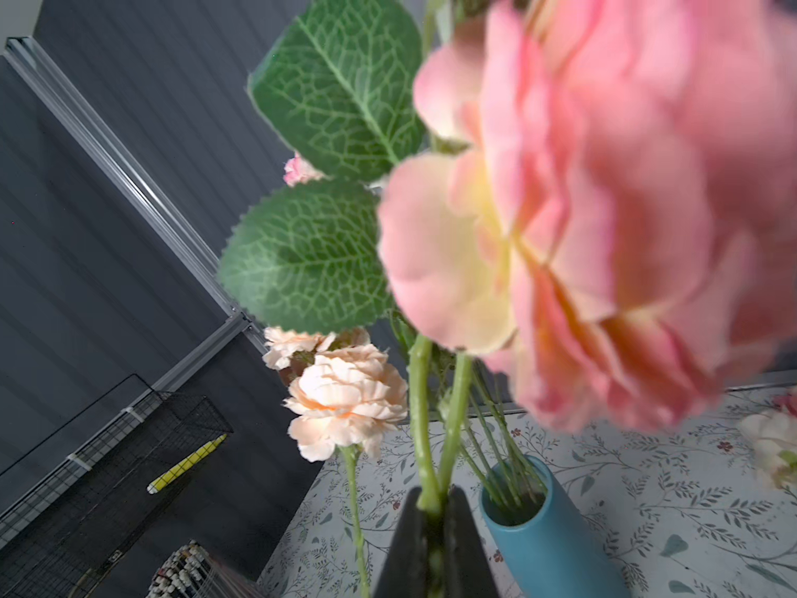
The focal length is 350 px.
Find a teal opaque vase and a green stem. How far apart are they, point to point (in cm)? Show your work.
Teal opaque vase: at (569, 580), depth ~ 31.3 cm
Green stem: at (430, 503), depth ~ 8.3 cm
Difference across the image ~ 21.7 cm
Depth difference = 31.3 - 8.3 = 23.0 cm
Distance = sqrt(difference across the image**2 + depth difference**2) = sqrt(21.7**2 + 23.0**2) = 31.6 cm
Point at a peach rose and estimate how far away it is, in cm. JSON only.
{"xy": [349, 392], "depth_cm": 21.5}
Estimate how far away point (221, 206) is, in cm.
70.3
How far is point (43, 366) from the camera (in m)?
0.567
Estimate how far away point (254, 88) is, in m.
0.080
